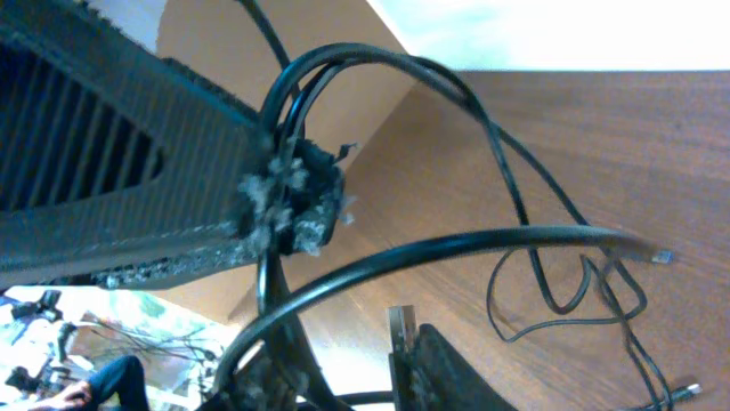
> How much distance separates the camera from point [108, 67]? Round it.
Around 6 cm.
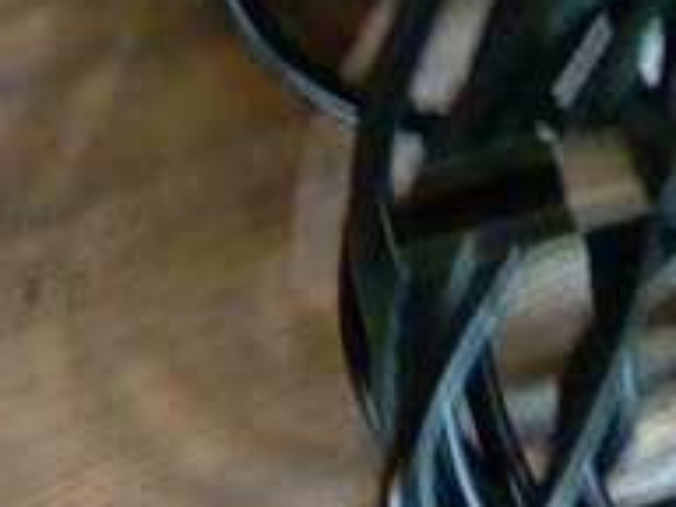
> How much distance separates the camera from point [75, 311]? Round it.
Around 12 cm.
